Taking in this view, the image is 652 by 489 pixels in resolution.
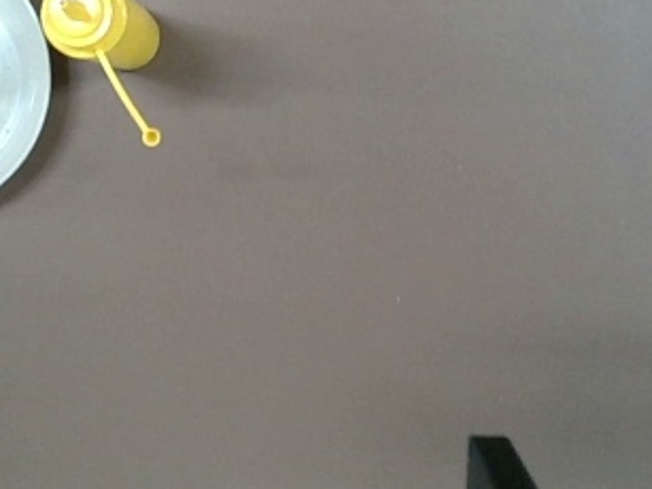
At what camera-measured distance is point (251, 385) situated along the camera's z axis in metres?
0.622

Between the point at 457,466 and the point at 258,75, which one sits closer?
the point at 258,75

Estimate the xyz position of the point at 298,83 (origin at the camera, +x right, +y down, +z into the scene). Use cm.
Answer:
(-2.0, -11.6, 58.5)

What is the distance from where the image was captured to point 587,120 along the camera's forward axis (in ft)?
1.970

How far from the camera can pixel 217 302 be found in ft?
2.003

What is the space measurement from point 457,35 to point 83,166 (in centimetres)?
28.7

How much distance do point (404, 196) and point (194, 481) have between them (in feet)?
0.869

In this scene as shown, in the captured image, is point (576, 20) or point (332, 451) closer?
point (576, 20)

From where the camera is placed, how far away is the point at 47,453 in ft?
2.052

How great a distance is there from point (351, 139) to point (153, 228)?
15.8 cm

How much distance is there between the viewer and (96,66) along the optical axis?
1.893ft

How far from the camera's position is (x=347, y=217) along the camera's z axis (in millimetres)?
604

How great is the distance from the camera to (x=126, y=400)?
621 mm

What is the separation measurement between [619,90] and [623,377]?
21.3 cm

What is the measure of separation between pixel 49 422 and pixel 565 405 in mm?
385

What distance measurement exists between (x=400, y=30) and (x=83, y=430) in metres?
0.377

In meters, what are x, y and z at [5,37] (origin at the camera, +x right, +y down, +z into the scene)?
(-0.228, -0.147, 0.561)

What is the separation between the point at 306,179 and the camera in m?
0.598

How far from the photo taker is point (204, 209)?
598 mm

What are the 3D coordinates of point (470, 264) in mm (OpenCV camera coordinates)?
(105, 13, 614)

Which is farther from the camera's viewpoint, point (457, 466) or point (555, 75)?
point (457, 466)
